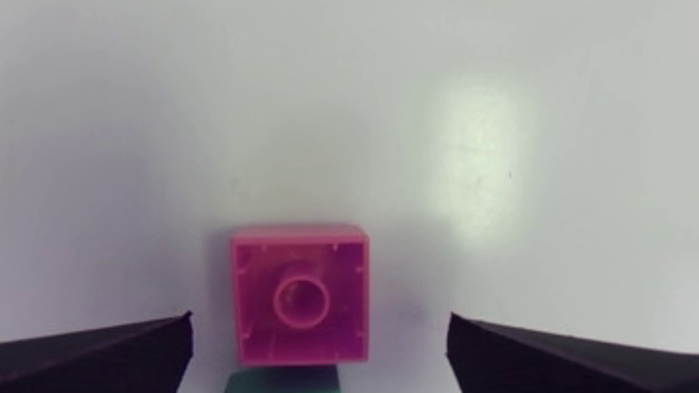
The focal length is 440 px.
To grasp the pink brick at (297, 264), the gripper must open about 33 millimetres.
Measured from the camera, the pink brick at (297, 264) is 108 millimetres away.
